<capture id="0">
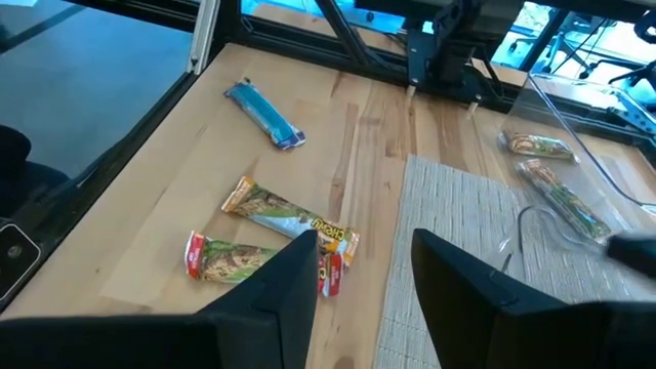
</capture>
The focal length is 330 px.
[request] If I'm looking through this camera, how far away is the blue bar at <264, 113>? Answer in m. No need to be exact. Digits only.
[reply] 0.41
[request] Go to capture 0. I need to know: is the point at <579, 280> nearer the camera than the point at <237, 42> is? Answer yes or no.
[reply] Yes.
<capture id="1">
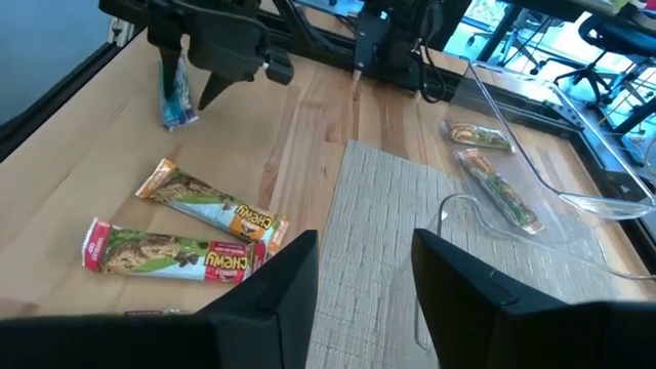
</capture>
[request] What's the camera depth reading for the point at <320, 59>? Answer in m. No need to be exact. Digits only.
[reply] 0.53
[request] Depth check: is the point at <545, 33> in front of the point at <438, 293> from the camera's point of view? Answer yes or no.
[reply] No.
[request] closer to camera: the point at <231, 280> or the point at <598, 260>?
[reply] point at <231, 280>
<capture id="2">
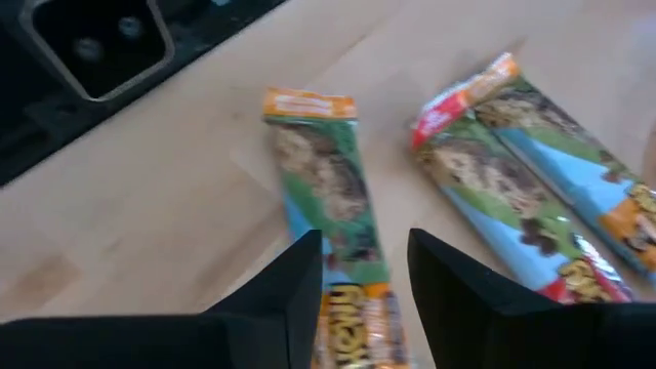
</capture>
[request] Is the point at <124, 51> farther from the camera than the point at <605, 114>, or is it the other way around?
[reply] point at <605, 114>
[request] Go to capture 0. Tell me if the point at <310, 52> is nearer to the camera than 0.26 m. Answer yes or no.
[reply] No.
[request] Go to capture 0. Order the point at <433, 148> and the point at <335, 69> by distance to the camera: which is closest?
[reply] point at <433, 148>
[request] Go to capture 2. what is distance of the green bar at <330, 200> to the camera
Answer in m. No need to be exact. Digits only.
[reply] 0.13
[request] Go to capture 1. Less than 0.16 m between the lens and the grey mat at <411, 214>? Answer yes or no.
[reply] No.
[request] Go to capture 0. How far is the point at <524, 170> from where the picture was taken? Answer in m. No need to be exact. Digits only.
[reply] 0.46
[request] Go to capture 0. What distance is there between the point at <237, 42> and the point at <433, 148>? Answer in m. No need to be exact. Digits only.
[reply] 0.35
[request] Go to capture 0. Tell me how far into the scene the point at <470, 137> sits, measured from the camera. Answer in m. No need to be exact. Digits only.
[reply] 0.50
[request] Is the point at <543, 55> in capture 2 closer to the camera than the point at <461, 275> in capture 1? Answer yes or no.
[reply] No.
